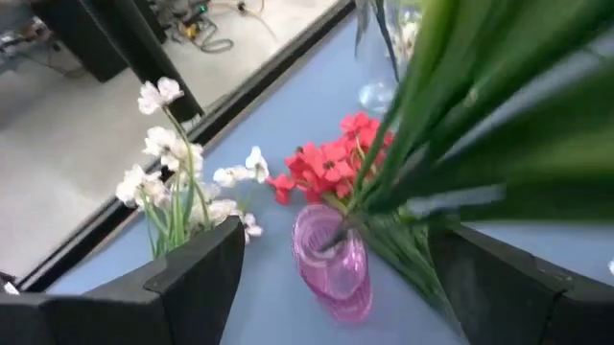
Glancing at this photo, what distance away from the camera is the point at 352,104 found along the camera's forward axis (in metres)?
0.357

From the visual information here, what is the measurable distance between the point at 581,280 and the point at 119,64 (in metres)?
2.704

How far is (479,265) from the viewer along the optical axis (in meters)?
0.079

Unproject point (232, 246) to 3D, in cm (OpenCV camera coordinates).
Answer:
(-2.3, 2.1, 9.2)

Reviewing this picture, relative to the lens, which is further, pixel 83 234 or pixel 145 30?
pixel 145 30

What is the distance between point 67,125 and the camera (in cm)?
197.0

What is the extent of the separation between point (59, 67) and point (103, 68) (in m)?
0.558

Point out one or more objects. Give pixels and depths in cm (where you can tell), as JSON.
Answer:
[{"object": "translucent pink glass vase", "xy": [330, 264]}, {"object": "red-blossomed green-stemmed spray", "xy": [326, 168], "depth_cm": 26.8}]

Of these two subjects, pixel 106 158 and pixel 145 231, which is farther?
pixel 106 158

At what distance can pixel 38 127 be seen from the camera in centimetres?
202.2

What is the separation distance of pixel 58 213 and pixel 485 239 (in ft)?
6.459

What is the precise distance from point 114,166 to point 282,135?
1.654 meters

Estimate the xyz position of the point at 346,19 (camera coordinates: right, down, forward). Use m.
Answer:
(0.055, -0.232, 0.461)

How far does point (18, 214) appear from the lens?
1591mm

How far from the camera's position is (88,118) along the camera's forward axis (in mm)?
1965

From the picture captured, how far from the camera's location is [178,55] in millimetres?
2243

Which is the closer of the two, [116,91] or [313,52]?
[313,52]

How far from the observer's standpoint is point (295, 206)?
0.295 metres
